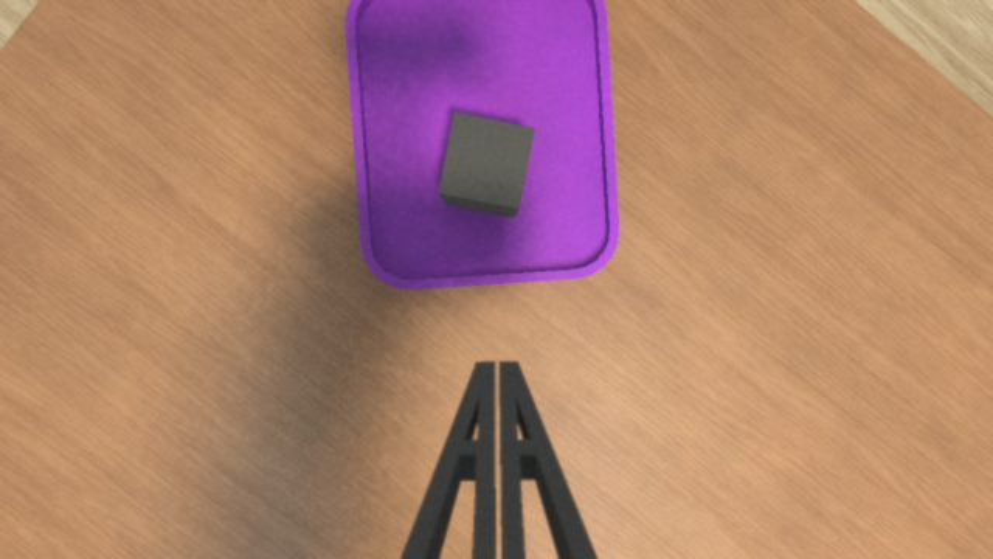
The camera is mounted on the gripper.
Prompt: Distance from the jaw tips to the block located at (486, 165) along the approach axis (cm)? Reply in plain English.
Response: Along the gripper's pointing direction, the block located at (486, 165) lies ahead of the fingertips by 16.4 cm.

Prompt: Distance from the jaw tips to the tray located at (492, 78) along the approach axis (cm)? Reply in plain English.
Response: Along the gripper's pointing direction, the tray located at (492, 78) lies ahead of the fingertips by 23.6 cm.

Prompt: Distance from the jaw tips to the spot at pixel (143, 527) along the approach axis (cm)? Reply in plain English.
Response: Along the gripper's pointing direction, the spot at pixel (143, 527) lies ahead of the fingertips by 9.8 cm.

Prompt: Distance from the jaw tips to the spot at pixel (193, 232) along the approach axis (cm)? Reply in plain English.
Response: Along the gripper's pointing direction, the spot at pixel (193, 232) lies ahead of the fingertips by 18.8 cm.

